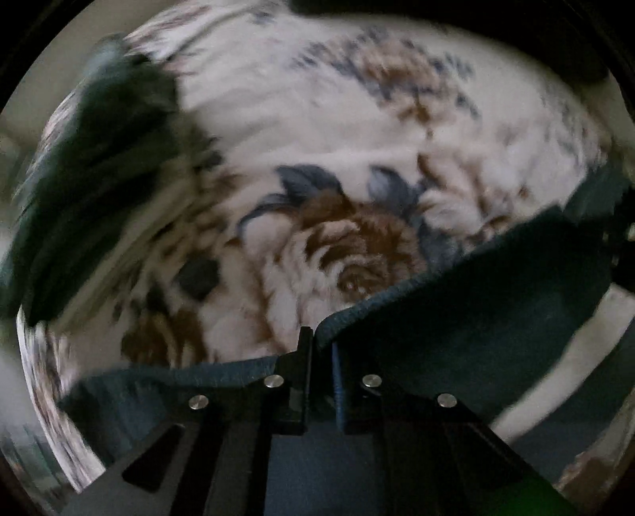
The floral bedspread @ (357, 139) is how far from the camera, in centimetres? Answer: 21.6 centimetres
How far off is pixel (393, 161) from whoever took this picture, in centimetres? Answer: 20.8 centimetres
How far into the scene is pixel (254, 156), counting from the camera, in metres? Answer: 0.225 metres
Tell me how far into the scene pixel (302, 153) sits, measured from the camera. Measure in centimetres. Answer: 22.0 centimetres
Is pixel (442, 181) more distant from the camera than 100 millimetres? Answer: yep
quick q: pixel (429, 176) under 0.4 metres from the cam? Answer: yep
